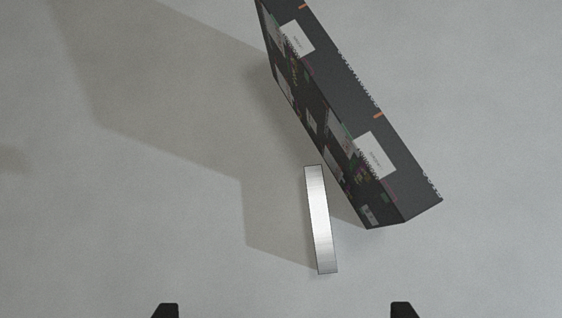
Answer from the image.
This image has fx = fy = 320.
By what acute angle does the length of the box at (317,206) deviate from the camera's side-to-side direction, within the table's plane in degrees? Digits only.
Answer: 83
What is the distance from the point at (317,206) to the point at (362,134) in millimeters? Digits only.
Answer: 88
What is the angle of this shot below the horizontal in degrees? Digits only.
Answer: 75
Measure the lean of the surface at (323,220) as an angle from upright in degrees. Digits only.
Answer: 90
